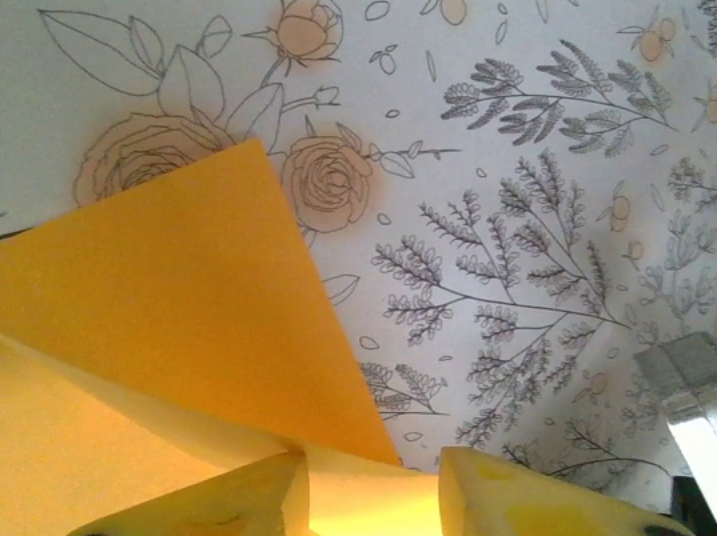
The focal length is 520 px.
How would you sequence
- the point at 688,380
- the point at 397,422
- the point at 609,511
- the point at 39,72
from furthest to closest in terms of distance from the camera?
1. the point at 397,422
2. the point at 688,380
3. the point at 39,72
4. the point at 609,511

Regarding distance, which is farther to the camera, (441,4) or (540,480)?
(441,4)

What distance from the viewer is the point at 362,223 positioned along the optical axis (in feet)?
0.49

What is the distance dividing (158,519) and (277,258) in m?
0.08

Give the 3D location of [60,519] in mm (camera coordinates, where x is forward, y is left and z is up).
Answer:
(122, 71, -60)

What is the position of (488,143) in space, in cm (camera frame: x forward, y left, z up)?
(16.6, -4.1, 4.0)

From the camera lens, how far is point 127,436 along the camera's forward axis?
12.7 centimetres

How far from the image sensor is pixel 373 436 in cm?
15.8

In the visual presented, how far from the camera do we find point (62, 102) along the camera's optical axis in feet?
0.37

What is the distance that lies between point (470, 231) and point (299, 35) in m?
0.08

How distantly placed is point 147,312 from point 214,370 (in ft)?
0.07

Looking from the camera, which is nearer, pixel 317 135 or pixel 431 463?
pixel 317 135

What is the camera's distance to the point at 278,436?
0.444 feet

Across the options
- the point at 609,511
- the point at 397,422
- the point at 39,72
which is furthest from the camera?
the point at 397,422

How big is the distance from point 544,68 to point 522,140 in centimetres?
2.5

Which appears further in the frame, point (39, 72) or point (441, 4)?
point (441, 4)

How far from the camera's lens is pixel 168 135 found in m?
0.12

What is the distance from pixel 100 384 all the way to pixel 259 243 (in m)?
0.05

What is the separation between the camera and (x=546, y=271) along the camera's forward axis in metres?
0.18

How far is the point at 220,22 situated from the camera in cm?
12.6

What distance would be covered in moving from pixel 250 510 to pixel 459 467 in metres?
0.03

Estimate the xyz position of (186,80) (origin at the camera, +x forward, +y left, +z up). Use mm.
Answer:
(125, 41, 44)

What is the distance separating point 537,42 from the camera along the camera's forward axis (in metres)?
0.17
